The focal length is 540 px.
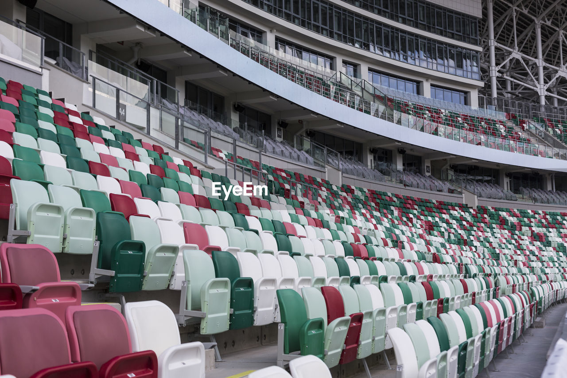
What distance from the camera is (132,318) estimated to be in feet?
6.79

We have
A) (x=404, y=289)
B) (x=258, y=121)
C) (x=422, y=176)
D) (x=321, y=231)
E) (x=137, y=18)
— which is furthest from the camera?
(x=422, y=176)

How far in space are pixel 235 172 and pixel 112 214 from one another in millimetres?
5886

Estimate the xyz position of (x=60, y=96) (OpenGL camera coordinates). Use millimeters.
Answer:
(-3538, 1465, -8516)

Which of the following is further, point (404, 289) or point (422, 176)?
point (422, 176)

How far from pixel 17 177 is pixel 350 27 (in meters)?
19.2

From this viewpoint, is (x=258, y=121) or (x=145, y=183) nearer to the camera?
(x=145, y=183)

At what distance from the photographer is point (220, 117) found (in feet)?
43.6

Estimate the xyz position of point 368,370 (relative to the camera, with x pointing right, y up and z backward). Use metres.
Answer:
(0.57, -1.21, -3.58)

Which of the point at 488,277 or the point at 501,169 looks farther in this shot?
the point at 501,169

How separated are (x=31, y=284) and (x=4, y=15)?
9447 millimetres

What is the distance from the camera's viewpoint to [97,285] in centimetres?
318

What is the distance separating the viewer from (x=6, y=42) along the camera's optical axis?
307 inches

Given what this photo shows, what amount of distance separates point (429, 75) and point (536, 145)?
5.44 m

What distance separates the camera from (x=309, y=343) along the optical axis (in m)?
2.91

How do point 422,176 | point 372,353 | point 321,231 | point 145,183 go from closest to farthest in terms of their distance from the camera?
point 372,353
point 145,183
point 321,231
point 422,176

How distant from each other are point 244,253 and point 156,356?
208 centimetres

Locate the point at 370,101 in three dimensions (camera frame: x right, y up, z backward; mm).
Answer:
(2965, 3003, -18344)

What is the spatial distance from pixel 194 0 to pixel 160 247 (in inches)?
459

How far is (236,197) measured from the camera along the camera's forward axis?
24.8 ft

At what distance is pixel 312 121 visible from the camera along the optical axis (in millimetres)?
17969

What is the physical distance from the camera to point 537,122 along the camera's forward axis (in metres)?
26.9

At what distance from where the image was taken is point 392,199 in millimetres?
17438
